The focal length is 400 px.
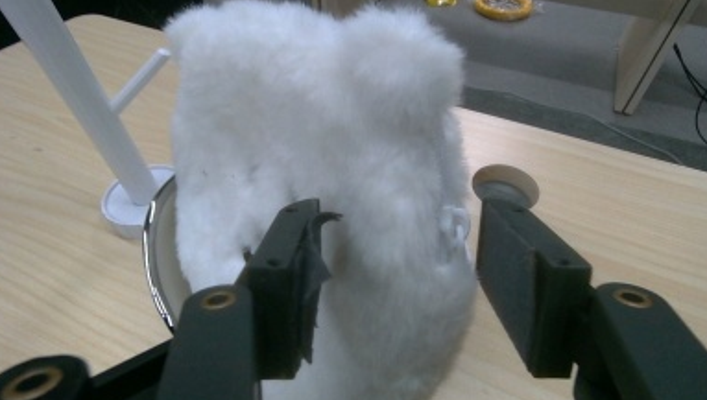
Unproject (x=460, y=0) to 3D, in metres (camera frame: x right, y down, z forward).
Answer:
(0.546, -1.016, 2.027)

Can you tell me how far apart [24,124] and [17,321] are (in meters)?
0.211

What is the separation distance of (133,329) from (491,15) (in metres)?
2.053

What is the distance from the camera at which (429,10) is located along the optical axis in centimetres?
195.9

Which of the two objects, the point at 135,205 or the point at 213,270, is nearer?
the point at 213,270

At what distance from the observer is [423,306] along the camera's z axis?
106mm

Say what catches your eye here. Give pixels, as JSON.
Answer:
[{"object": "plush", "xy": [344, 139]}]

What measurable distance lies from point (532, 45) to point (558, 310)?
1.947 metres

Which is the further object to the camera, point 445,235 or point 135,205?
point 135,205

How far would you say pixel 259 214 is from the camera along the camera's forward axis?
13.1 cm

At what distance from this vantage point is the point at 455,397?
20.3 cm

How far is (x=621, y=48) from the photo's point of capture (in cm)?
162.2

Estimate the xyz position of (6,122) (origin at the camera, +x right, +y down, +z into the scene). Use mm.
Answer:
(-310, -69, 366)

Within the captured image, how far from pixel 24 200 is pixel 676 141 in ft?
5.344

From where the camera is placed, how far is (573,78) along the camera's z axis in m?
1.553

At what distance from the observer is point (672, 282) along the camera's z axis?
247mm

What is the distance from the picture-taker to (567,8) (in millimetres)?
1962

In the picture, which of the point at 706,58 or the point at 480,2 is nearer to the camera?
the point at 706,58
